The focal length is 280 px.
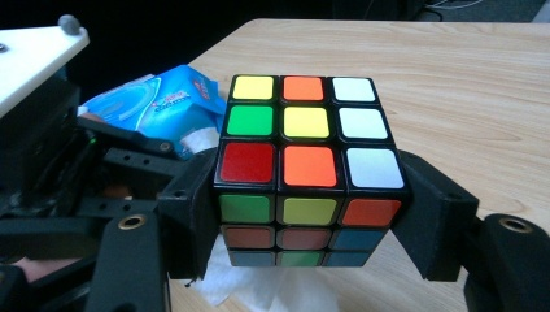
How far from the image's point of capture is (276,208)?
8.0 cm

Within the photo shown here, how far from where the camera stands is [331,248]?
3.86 inches

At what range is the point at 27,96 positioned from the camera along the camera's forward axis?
0.11 metres

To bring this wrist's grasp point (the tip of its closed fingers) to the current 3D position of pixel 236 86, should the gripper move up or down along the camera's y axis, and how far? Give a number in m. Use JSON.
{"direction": "up", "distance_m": 0.031}

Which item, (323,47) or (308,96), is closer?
(308,96)

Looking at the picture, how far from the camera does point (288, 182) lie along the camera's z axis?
0.08 meters

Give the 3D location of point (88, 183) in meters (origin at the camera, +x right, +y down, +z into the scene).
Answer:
(-0.091, 0.014, 0.138)

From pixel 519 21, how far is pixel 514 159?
1554 millimetres

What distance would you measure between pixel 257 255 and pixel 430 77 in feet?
0.96

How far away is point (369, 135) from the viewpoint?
8.8 cm

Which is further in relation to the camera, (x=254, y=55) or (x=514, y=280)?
(x=254, y=55)

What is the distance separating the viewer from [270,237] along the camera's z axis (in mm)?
92

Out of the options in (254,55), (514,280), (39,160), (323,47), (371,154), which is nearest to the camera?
(514,280)

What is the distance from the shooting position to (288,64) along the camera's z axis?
0.42 metres

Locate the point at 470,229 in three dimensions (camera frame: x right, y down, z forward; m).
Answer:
(0.046, 0.018, 0.066)

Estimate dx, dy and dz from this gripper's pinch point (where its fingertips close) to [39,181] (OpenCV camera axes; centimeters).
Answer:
(-10.7, 0.4, 0.4)

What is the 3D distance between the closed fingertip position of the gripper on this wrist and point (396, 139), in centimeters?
17.9

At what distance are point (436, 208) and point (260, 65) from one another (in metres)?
0.41

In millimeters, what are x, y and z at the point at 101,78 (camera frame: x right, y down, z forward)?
(-392, -174, 635)

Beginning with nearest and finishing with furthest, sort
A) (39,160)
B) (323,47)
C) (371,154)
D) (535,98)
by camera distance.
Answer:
(371,154) < (39,160) < (535,98) < (323,47)

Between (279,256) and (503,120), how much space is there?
243 millimetres

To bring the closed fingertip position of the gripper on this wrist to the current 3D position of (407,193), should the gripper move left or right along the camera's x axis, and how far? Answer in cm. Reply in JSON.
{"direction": "right", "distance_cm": 2.8}

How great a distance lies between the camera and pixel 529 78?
0.851 feet

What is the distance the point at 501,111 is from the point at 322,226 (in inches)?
9.77

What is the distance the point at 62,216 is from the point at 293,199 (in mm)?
103

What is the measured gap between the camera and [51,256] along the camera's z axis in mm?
112

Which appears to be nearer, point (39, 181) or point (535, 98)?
point (39, 181)
